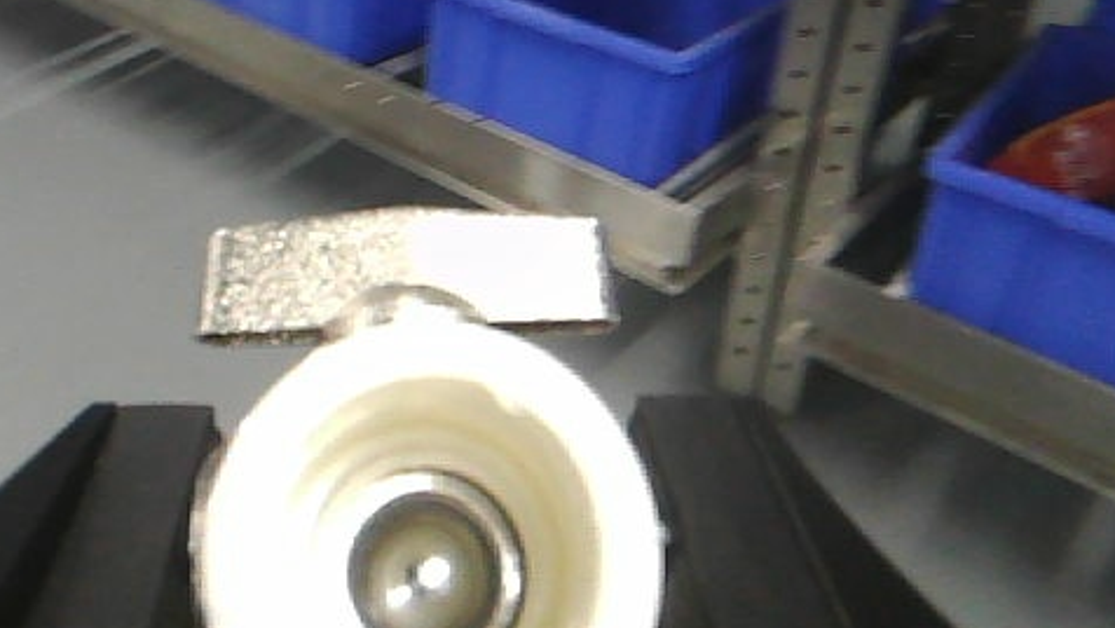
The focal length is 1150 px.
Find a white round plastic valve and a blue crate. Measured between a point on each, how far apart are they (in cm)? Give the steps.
White round plastic valve: at (427, 528), depth ≈ 9.7 cm
Blue crate: at (614, 41), depth ≈ 112.9 cm
Gap in the image plane ≈ 24.5 cm
Depth gap = 112.9 - 9.7 = 103.2 cm
Distance = √(gap in the image plane² + depth gap²) = √(24.5² + 103.2²) = 106.1 cm
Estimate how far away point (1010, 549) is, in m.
1.336
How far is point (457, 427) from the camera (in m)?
0.102
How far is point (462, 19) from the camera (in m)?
1.283
